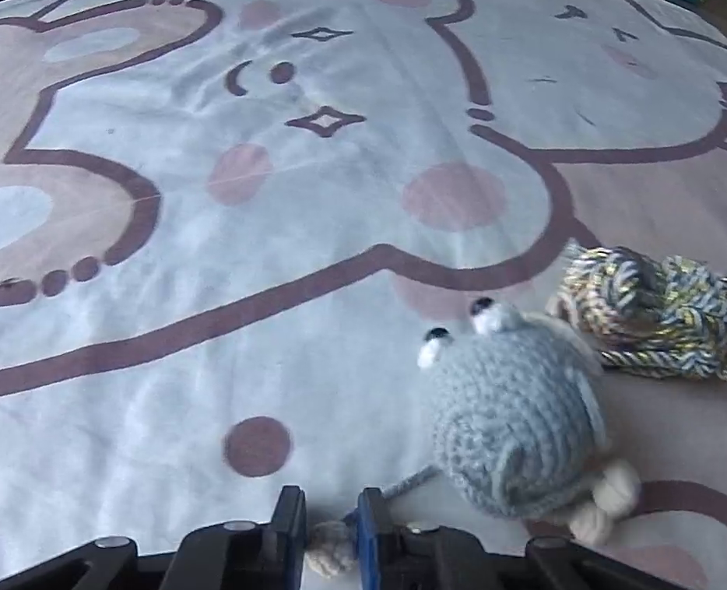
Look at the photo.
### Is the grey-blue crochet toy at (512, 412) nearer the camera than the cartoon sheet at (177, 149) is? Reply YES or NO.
YES

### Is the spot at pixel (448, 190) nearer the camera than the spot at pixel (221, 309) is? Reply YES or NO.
NO

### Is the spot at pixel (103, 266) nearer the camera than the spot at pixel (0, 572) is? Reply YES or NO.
NO

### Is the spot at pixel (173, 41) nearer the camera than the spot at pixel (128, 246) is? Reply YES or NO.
NO

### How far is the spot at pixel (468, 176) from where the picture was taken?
258 mm

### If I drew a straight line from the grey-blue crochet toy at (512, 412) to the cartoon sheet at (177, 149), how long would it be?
197 mm

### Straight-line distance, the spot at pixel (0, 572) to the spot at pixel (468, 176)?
243 mm

